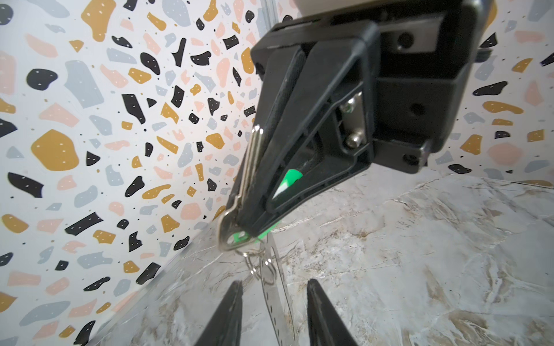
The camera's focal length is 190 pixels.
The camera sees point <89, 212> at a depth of three hundred ninety-two millimetres.
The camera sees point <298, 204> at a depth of one hundred one millimetres.
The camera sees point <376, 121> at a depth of ninety-seven millimetres.
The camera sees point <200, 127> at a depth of five hundred thirty-three millimetres.
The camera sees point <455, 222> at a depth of four hundred seven millimetres.
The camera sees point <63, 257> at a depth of three hundred seventy-four millimetres.
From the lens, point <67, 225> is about three hundred seventy-one millimetres away.
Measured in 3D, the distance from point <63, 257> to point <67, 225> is fifty-nine millimetres.
